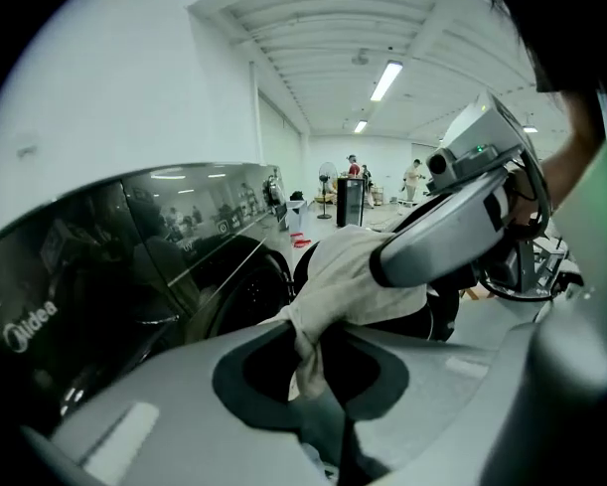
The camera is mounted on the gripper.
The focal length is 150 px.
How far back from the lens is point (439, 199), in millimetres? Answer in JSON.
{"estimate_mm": 93}
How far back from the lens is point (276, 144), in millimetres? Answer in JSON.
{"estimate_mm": 2614}
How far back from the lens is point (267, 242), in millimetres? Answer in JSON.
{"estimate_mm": 296}
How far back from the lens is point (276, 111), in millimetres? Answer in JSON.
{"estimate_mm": 2441}
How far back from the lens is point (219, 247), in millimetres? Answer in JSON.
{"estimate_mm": 161}
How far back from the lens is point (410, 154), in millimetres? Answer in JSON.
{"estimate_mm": 4527}
